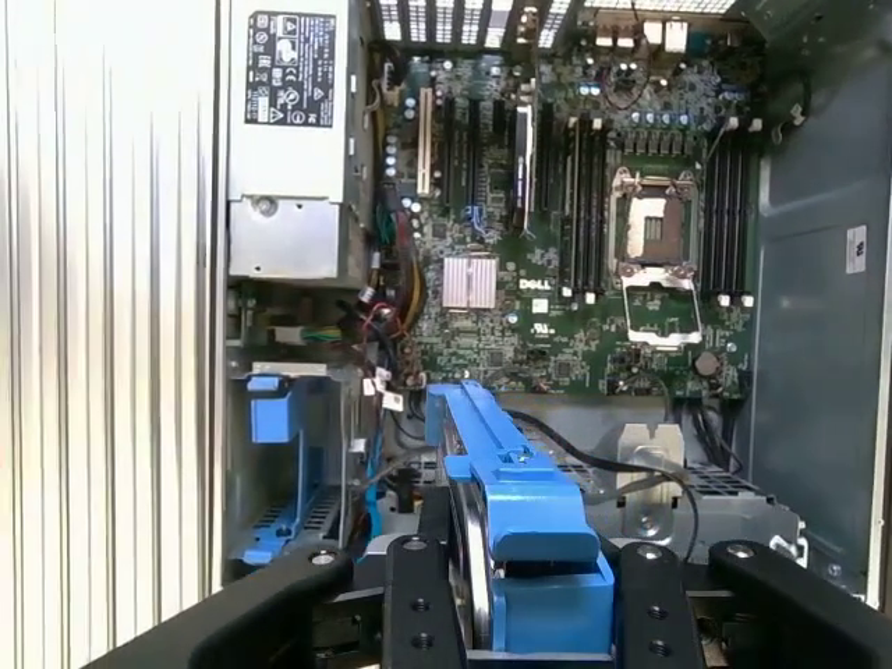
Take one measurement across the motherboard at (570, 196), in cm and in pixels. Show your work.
Real size ≈ 29.1 cm
Edge pixels: (565, 392), (574, 53)
Size in the image = sqrt((574 - 565)^2 + (392 - 53)^2) = 339 px
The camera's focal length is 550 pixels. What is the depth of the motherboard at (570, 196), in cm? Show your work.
Distance from the camera = focal length * real size / size in the image = 550 * 29.1 / 339 = 47.2 cm
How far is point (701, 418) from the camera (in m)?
0.502
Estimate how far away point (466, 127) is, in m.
0.470
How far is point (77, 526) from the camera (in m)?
0.497
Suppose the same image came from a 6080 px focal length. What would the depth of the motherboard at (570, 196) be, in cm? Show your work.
Distance from the camera = focal length * real size / size in the image = 6080 * 29.1 / 339 = 521.9 cm
